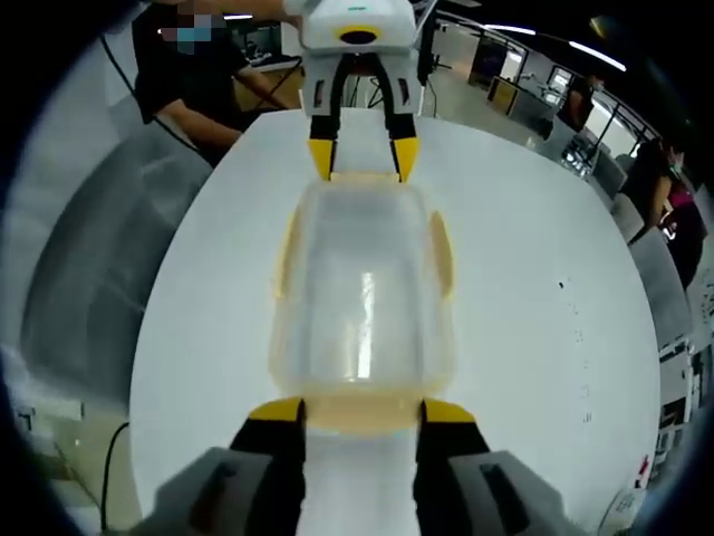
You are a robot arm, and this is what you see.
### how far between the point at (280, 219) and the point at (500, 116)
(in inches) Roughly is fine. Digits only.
172

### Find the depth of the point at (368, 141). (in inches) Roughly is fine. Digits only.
15

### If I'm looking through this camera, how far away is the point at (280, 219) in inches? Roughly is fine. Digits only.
11

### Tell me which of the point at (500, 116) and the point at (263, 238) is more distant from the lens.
point at (500, 116)

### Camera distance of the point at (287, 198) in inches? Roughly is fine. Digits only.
12

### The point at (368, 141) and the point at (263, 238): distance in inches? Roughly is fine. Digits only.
11

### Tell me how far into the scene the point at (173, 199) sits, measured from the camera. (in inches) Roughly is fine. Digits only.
11

